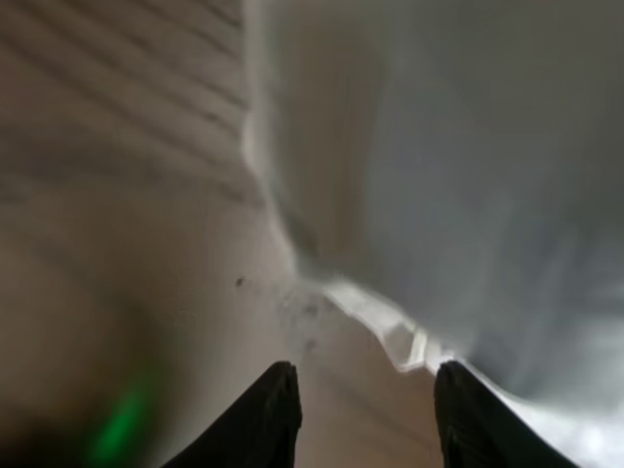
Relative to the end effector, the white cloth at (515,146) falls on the right.
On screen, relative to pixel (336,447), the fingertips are higher.
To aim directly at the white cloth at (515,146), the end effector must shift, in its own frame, up.
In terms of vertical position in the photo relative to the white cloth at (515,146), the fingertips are further down.
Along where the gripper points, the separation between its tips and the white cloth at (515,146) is 22 mm.
